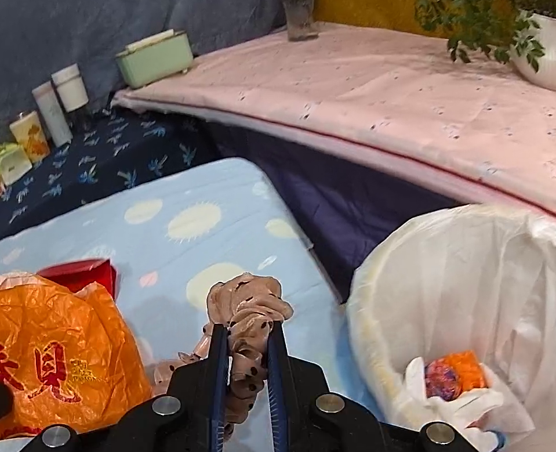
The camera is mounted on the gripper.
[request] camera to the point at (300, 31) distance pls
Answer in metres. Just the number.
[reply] 1.002
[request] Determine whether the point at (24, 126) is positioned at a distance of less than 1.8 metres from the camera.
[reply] Yes
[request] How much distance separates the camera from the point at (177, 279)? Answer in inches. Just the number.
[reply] 12.3
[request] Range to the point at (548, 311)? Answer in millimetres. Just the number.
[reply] 269
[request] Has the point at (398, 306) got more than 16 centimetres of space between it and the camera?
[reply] Yes
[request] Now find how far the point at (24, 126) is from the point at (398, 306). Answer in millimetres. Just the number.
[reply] 957
